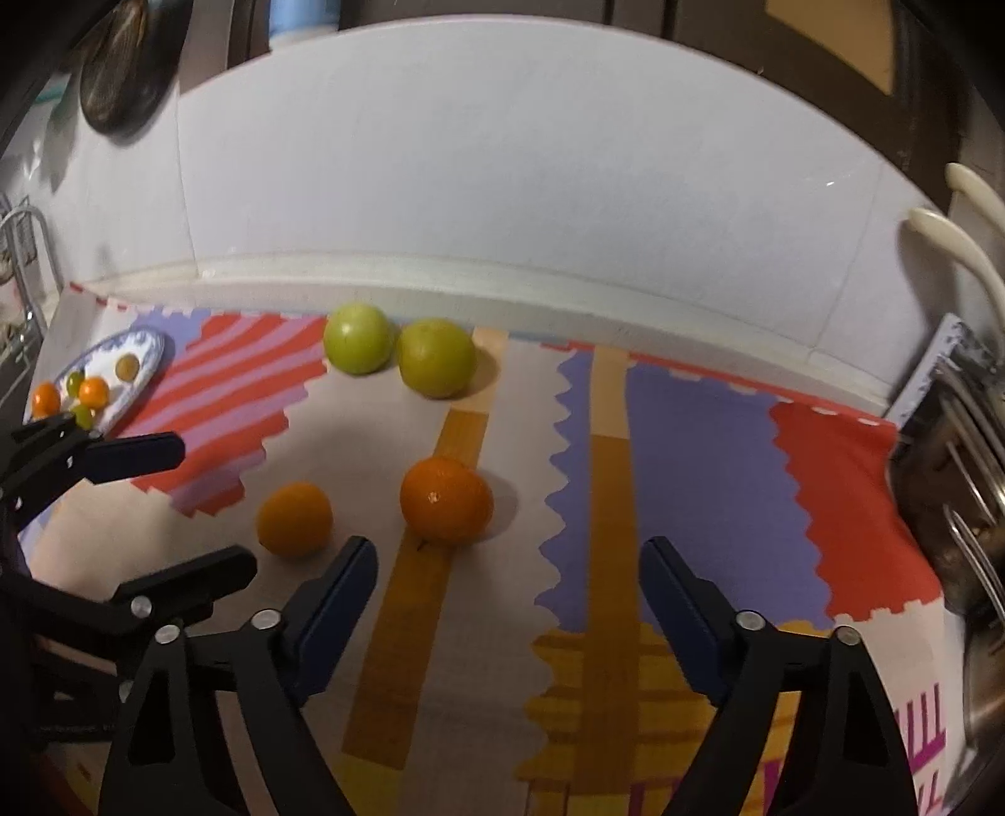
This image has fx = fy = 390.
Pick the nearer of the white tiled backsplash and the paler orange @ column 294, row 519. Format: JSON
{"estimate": "paler orange"}
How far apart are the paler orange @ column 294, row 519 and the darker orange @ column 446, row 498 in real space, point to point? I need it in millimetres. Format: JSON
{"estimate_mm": 66}
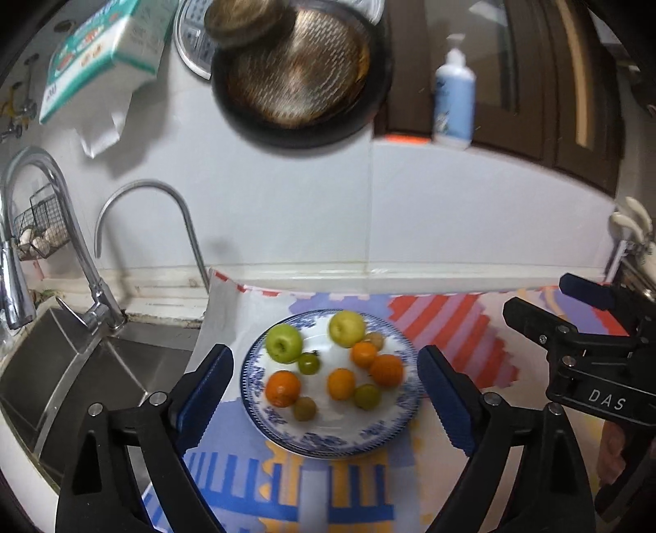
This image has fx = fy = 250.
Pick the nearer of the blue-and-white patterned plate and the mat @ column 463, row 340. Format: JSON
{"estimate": "blue-and-white patterned plate"}
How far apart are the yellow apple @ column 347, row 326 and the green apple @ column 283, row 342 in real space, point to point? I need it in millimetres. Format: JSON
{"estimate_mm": 79}
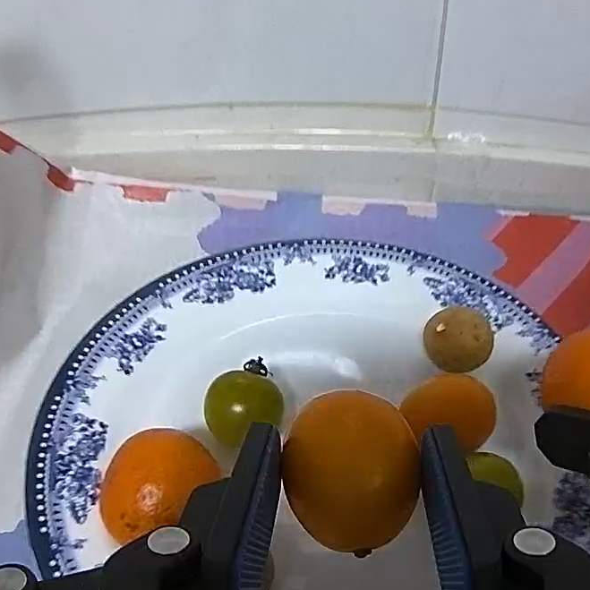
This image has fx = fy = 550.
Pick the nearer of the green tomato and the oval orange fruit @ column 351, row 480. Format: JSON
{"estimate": "oval orange fruit"}
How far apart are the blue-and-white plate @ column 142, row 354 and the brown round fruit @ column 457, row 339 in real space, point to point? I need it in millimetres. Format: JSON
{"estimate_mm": 128}
